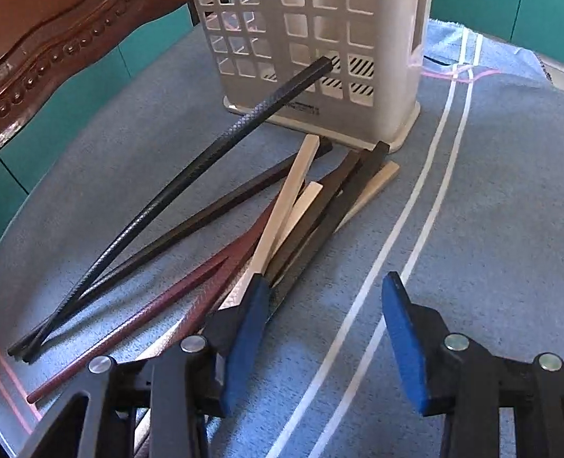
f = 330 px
distance camera to pixel (233, 252) (centimetres)	14.2
lens-to-pixel (400, 442) distance (centimetres)	9.7
depth order pixel (265, 125) vs pixel (247, 29) - farther	pixel (265, 125)
pixel (158, 0) vs pixel (171, 34) nearer	pixel (158, 0)
